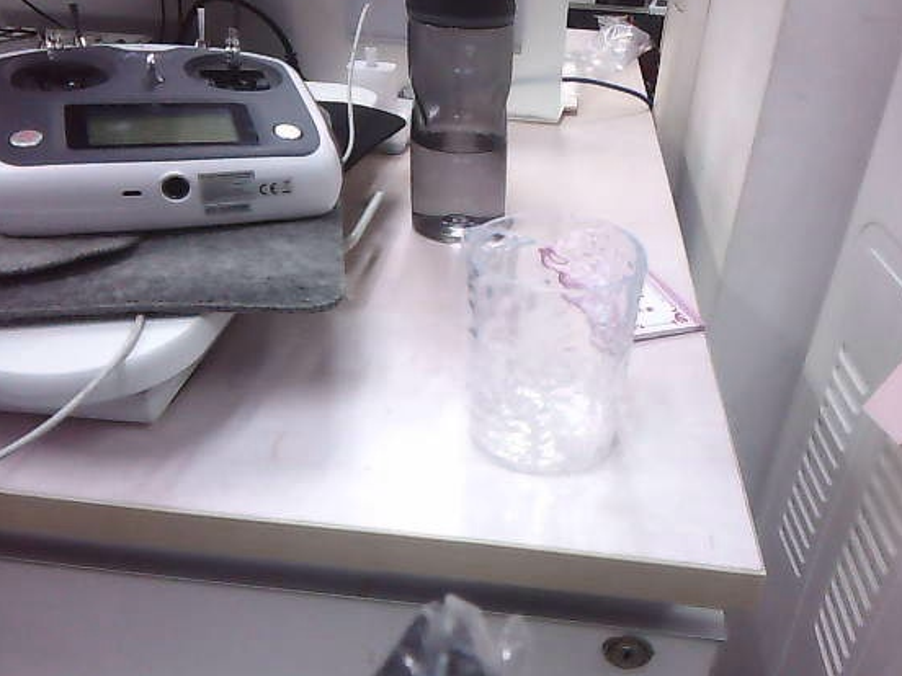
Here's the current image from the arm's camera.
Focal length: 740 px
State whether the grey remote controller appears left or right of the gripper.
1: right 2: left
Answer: 2
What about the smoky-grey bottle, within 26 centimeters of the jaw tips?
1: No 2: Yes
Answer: 1
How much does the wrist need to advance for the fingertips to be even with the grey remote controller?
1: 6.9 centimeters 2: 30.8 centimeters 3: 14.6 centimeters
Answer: 2
